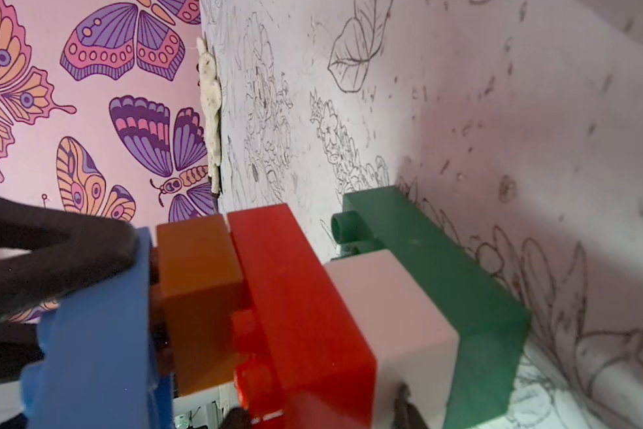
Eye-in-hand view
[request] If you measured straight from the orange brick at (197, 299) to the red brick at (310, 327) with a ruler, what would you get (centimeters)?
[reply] 2.9 cm
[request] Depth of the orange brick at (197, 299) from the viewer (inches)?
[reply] 4.1 in
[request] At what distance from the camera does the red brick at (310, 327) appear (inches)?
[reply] 3.7 in
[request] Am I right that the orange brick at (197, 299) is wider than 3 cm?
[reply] No
